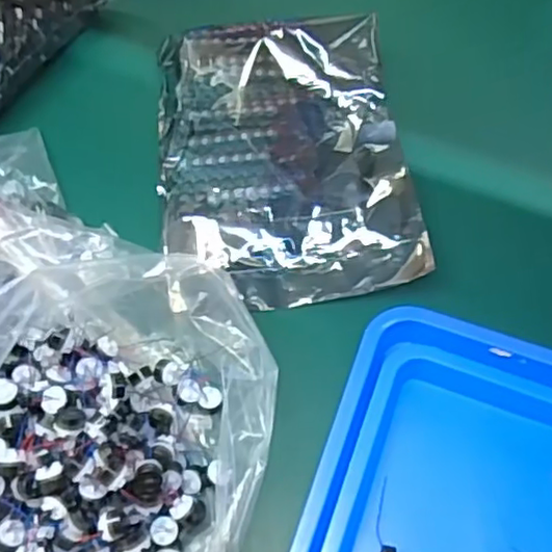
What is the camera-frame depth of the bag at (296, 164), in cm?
68.9
